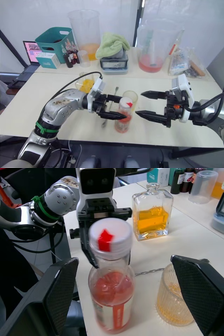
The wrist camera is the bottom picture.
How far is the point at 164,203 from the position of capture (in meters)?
0.335

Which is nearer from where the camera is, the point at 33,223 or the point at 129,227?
the point at 129,227

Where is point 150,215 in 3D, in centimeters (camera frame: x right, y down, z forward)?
(9.8, -9.1, 35.1)

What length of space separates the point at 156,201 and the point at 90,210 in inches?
8.82

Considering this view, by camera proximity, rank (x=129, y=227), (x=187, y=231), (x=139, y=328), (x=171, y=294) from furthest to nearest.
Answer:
(x=187, y=231), (x=139, y=328), (x=171, y=294), (x=129, y=227)

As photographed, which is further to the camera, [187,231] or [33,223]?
[187,231]

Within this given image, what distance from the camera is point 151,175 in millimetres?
617

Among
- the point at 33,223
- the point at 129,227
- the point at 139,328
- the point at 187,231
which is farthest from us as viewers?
the point at 187,231

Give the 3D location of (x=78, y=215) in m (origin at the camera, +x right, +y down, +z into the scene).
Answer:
(-0.044, -0.047, 0.180)

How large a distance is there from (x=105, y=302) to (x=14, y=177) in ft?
3.990

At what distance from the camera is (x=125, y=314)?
0.633ft

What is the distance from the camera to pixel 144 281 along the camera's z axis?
297mm

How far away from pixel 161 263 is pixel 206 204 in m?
0.340

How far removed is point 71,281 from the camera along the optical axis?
0.278 feet

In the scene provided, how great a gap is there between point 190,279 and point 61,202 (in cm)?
25.1

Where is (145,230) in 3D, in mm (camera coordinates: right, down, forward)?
(93, -55, 378)

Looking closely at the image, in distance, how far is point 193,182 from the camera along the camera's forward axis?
52.2cm

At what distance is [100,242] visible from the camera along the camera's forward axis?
0.104 metres

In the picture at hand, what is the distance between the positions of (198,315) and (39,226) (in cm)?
32.4

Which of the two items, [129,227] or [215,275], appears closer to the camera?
[215,275]

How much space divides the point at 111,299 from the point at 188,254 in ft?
0.861

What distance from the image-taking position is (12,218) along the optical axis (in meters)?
0.286

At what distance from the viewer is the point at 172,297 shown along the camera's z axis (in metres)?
0.180
